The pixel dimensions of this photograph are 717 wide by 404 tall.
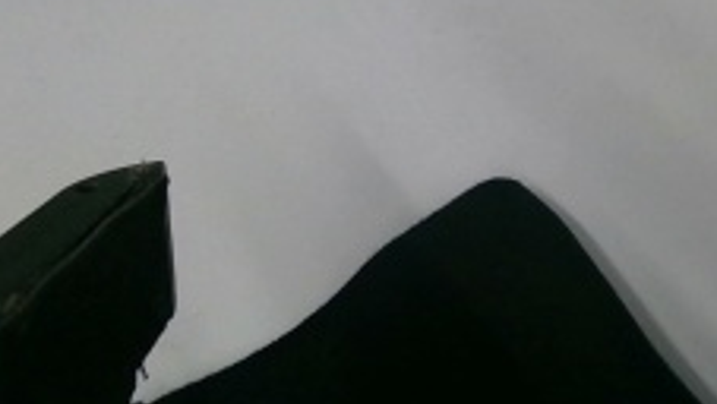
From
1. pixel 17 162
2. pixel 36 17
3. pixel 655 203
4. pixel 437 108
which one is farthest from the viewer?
pixel 36 17

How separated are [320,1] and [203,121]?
4.4 centimetres

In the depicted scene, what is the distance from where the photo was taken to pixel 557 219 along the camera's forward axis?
0.423ft

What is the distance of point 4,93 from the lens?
0.640 ft

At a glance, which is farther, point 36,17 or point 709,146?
point 36,17

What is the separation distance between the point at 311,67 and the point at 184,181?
0.04 m

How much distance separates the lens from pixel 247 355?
0.14 metres

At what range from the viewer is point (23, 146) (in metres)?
0.18

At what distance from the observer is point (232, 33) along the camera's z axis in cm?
18.3

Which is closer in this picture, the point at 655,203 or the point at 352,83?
the point at 655,203

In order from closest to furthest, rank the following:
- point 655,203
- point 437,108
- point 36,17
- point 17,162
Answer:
point 655,203, point 437,108, point 17,162, point 36,17

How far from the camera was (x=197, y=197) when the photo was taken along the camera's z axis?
163mm

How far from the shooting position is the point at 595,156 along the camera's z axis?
0.14m

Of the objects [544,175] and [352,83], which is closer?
[544,175]

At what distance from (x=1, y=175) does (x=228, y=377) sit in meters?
0.09

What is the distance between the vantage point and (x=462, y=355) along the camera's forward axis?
4.95 inches

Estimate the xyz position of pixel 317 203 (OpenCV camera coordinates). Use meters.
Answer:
(-0.009, 0.000, 0.154)

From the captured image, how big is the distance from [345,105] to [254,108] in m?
0.02

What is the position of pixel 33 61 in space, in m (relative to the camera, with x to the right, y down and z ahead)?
(-0.091, -0.040, 0.198)

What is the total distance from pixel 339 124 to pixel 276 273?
0.123 feet

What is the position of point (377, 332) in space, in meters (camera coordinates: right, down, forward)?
(0.004, 0.024, 0.132)

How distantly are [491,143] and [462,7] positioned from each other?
41 mm

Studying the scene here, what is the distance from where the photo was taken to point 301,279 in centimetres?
14.6
